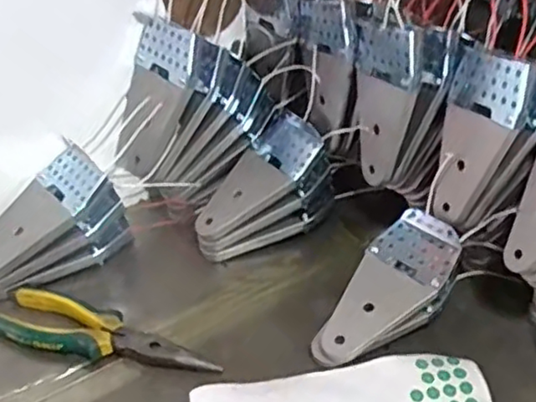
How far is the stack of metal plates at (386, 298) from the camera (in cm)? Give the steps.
Edges: (421, 210), (328, 367)
Actual size: about 15.2 cm
Size in the image = sqrt((421 - 328)^2 + (367 - 210)^2) = 182 px
Focal length: about 630 px
Depth = focal length * actual size / size in the image = 630 * 15.2 / 182 = 52.6 cm
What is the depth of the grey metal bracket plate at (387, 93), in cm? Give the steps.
Edges: (389, 25), (382, 186)
Actual size: about 13.4 cm
Size in the image = sqrt((389 - 382)^2 + (186 - 25)^2) = 161 px
Depth = focal length * actual size / size in the image = 630 * 13.4 / 161 = 52.4 cm
